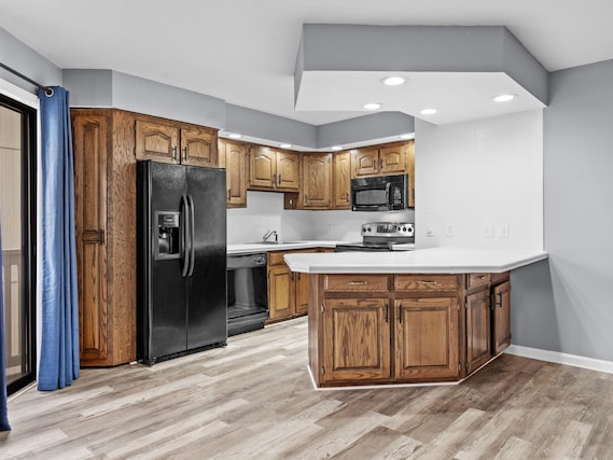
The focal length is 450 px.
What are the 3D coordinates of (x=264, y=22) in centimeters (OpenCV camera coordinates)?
(-26, -129, 276)

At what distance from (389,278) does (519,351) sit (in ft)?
5.78

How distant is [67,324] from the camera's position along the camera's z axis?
10.7ft

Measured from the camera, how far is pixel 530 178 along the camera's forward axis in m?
3.90

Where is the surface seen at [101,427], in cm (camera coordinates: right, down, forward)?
(-118, 113, 254)

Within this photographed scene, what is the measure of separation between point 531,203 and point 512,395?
1.70m

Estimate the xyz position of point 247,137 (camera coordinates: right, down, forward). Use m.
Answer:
(-0.66, -1.02, 4.92)

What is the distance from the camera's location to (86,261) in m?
3.56

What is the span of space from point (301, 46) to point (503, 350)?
3.01 meters

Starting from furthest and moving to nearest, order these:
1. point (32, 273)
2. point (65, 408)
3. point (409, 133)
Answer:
point (409, 133) > point (32, 273) > point (65, 408)

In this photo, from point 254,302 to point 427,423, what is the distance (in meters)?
2.56

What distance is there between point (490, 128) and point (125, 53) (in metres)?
3.15

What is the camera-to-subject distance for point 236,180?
499cm

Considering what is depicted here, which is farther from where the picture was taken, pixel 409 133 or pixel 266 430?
pixel 409 133

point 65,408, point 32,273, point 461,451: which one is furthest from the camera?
point 32,273

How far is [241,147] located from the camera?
508 cm

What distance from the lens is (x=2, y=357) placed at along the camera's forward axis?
2.51 metres

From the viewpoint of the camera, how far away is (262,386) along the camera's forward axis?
319 cm

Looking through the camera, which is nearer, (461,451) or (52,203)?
(461,451)

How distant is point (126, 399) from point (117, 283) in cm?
101

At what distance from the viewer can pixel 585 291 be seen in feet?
11.9

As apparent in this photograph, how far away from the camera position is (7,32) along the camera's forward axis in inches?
112
